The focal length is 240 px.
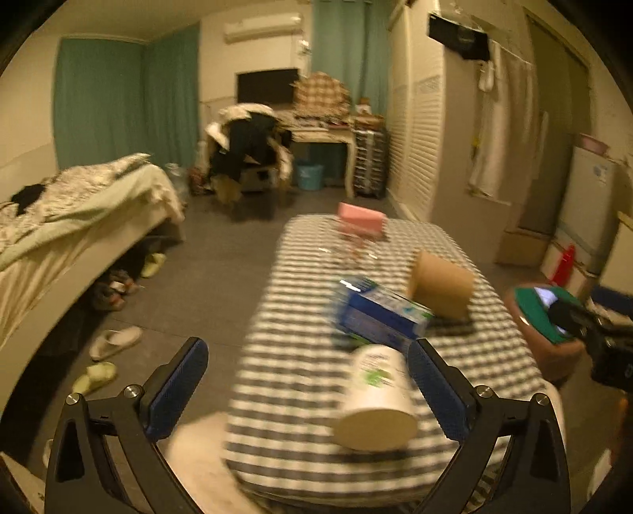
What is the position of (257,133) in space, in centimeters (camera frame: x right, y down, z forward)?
(-33.1, -90.5, 140.2)

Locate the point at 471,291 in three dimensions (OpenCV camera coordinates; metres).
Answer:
(0.207, 0.026, 0.257)

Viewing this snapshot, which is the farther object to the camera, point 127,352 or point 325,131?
point 325,131

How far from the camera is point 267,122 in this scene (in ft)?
4.73

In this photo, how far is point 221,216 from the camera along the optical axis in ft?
6.46

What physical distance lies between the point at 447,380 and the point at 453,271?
9.60 inches

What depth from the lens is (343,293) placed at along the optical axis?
0.26m

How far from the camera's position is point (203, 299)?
1093 mm

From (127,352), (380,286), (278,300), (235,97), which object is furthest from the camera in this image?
(235,97)

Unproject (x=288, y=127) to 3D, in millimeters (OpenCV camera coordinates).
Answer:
(-187, -1389, 2071)

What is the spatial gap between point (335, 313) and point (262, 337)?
0.10 m

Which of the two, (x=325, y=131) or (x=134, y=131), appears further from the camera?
(x=134, y=131)

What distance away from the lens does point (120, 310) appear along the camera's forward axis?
0.99 metres

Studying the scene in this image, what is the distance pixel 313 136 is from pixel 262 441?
235.0cm

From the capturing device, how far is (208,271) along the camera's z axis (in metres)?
1.29

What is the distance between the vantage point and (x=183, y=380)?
79 millimetres

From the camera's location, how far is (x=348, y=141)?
6.725ft

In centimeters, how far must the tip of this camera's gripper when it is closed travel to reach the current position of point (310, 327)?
17.1

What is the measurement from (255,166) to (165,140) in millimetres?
2057

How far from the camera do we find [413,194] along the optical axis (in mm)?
1647

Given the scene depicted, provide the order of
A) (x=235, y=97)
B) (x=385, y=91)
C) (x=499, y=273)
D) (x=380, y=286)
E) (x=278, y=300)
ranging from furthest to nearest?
(x=235, y=97), (x=385, y=91), (x=499, y=273), (x=278, y=300), (x=380, y=286)

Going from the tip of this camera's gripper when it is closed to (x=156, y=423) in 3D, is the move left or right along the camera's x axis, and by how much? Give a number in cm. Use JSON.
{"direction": "left", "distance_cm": 4.9}

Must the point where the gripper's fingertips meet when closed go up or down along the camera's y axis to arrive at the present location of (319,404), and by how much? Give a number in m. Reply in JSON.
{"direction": "down", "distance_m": 0.094}

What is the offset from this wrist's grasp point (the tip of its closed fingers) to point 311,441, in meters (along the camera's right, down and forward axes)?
(0.004, 0.116, 0.046)

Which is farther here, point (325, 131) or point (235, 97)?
point (235, 97)

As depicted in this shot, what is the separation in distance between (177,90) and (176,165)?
1.24 metres

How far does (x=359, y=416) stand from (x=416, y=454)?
0.09 metres
